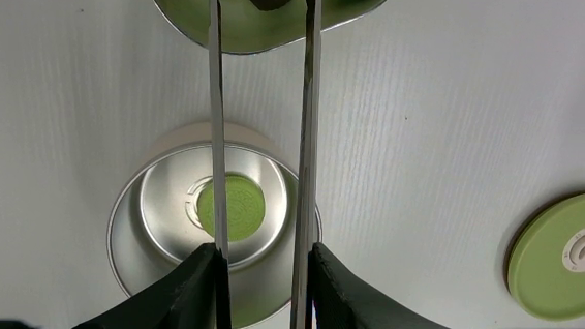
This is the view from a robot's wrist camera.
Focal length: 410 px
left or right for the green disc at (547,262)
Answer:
Pretty sure it's right.
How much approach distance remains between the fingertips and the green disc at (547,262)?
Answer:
About 91 millimetres along the axis.
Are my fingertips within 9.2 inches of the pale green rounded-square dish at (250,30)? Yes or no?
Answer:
Yes.
